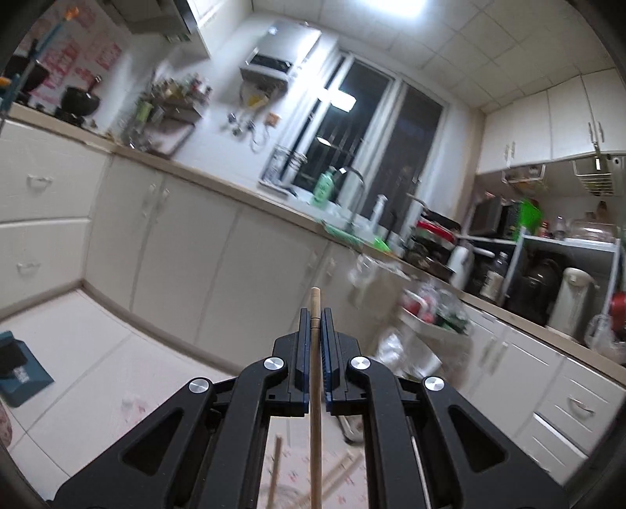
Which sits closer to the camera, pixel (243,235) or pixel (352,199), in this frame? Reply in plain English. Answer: It looks like pixel (243,235) is nearer.
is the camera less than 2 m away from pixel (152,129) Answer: Yes
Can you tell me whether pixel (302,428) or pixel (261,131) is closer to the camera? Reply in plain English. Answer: Pixel (302,428) is the nearer one.
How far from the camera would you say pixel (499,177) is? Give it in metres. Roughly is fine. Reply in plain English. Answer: 1.3 m.
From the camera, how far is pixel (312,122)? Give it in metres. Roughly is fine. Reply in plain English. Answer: Roughly 1.5 m.
